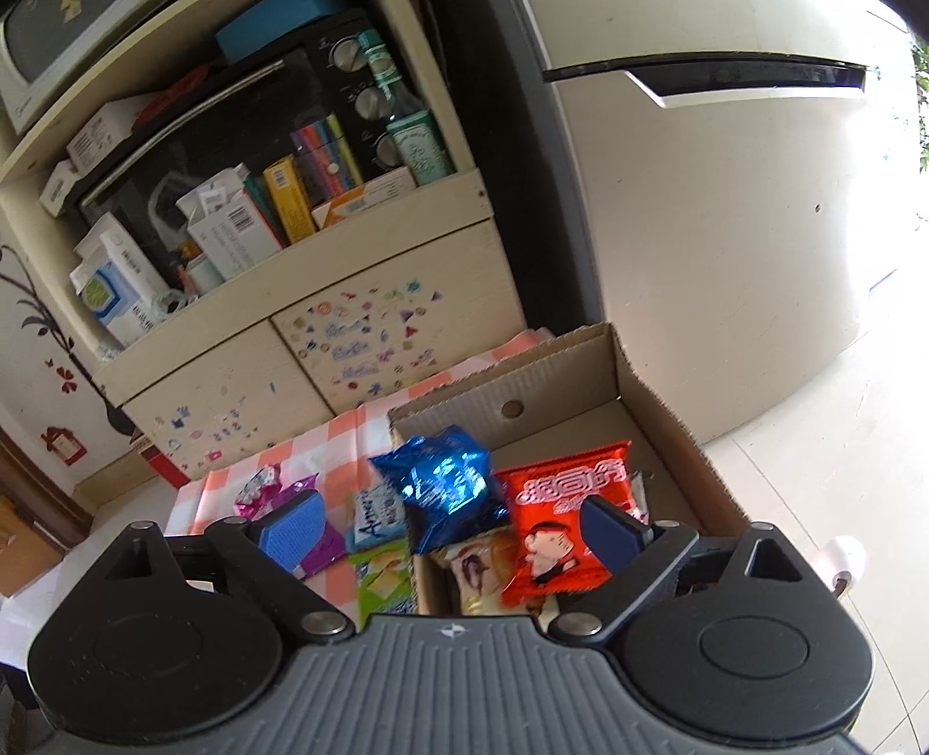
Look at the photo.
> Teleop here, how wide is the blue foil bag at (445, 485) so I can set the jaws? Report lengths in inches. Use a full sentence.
A grasp on the blue foil bag at (445, 485) requires a jaw opening of about 2.5 in.
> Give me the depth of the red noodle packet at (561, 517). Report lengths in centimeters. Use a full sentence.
From the lens, the red noodle packet at (561, 517) is about 23.7 cm away.
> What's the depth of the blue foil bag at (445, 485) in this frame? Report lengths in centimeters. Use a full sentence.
The blue foil bag at (445, 485) sits 26.2 cm from the camera.
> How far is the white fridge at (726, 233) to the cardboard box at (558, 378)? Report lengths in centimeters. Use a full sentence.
Taking depth into account, the white fridge at (726, 233) and the cardboard box at (558, 378) are 26.1 cm apart.
